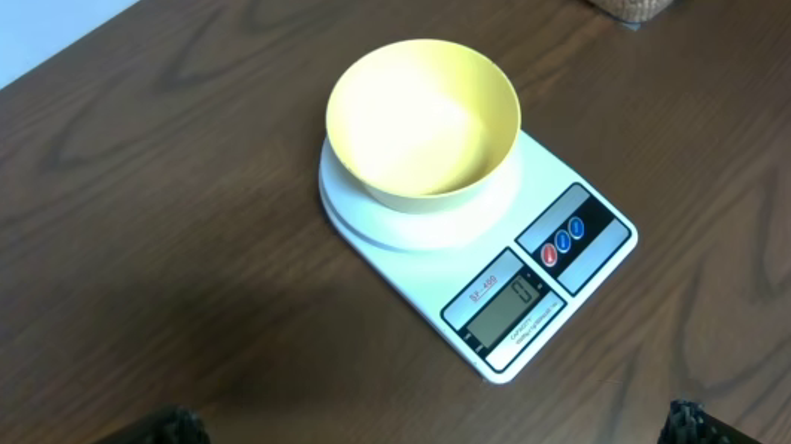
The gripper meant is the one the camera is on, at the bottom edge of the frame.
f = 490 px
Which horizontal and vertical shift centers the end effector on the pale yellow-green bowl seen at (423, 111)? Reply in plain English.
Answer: 0.4 inches left and 0.8 inches up in the tool frame.
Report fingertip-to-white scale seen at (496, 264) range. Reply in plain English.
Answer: Looks like 9.3 inches.
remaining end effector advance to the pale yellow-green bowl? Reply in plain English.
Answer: Roughly 10.9 inches ahead of the tips.
